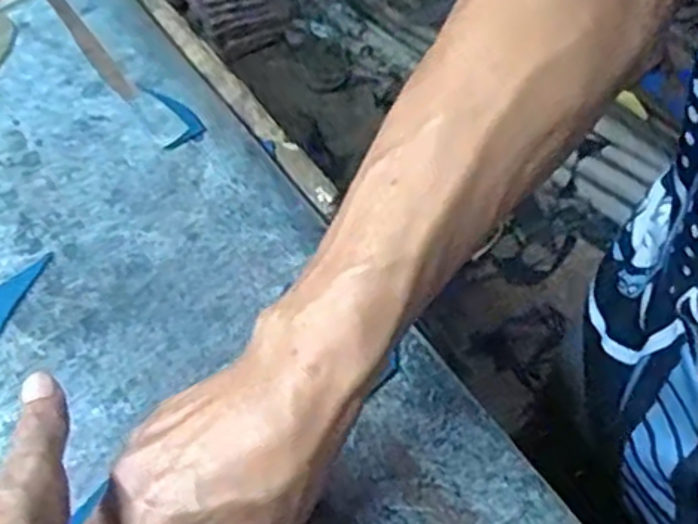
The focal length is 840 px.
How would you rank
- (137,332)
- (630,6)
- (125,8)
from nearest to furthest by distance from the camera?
(630,6) < (137,332) < (125,8)

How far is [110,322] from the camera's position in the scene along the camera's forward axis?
19.22 inches

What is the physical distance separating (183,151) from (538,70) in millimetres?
287

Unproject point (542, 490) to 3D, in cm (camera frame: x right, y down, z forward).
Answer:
(9.5, 11.2, 40.2)

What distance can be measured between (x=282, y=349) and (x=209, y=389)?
0.039m

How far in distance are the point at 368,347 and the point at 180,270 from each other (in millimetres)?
214

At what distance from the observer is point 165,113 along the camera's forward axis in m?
0.562

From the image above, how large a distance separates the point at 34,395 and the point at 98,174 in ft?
0.769

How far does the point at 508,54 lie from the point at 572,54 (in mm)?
25

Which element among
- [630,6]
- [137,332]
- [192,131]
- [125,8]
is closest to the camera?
[630,6]

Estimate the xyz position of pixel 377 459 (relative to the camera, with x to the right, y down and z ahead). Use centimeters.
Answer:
(1.4, 10.0, 42.1)

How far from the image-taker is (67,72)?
0.599 metres

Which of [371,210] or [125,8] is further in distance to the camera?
[125,8]

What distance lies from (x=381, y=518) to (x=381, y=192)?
16.8 cm

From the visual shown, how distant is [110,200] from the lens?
0.535m

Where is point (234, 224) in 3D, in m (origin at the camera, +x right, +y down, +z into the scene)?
(-0.069, -0.023, 0.513)

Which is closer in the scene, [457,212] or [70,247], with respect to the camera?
[457,212]

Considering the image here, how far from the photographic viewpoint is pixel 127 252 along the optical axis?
0.513 metres

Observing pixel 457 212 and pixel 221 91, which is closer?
pixel 457 212

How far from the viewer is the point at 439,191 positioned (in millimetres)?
325

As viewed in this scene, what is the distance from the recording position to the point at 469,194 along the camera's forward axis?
1.076 ft

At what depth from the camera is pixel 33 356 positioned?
479mm

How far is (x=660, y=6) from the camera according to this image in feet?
1.095
